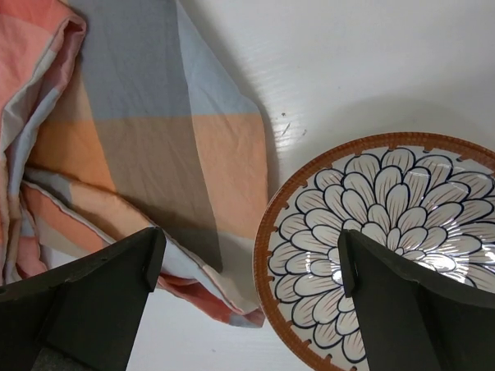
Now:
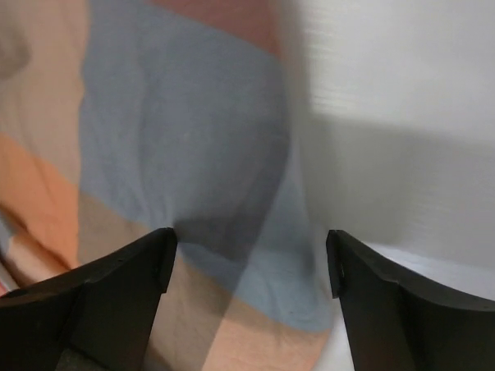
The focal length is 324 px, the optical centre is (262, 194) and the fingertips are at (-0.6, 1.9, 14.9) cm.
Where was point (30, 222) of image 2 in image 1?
[80, 173]
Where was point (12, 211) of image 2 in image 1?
[67, 173]
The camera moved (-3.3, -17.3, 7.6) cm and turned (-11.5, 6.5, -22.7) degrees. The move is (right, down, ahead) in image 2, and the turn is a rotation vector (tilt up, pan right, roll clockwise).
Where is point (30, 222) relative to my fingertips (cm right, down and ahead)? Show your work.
Same point in image 1: (80, 173)
Lens distortion: small
Corrected for the turn = (80, 173) rotated by (11.5, -6.5, 22.7) degrees = (56, 16)
Disparity in y = 16 - 222 = -206 px
Pixels from centre = 16 - 194 = -178 px
Depth = (focal length * move down - pixels from centre * move ahead) / disparity = (324 * (-17.3) - (-178) * 7.6) / (-206) = (-5605.2 - (-1352.8)) / (-206) = -4252.4 / (-206) = 20.6 cm
Right of the camera ≈ -15.0 cm
Down from the camera ≈ 1.8 cm
Offset = (right, down, depth) - fingertips = (-15.0, 1.8, 20.6) - (-0.6, 1.9, 14.9) = (-14.4, -0.1, 5.7) cm
Between the fingers? no
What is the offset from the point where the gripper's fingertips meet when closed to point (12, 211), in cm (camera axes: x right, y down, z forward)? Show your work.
Same point in image 1: (67, 173)
Lens distortion: small
Corrected for the turn = (67, 173) rotated by (11.5, -6.5, 22.7) degrees = (41, 9)
Disparity in y = 9 - 211 = -202 px
Pixels from centre = 9 - 194 = -185 px
Depth = (focal length * move down - pixels from centre * move ahead) / disparity = (324 * (-17.3) - (-185) * 7.6) / (-202) = (-5605.2 - (-1406)) / (-202) = -4199.2 / (-202) = 20.8 cm
Right of the camera ≈ -16.3 cm
Down from the camera ≈ 1.1 cm
Offset = (right, down, depth) - fingertips = (-16.3, 1.1, 20.8) - (-0.6, 1.9, 14.9) = (-15.7, -0.8, 5.9) cm
Between the fingers? no
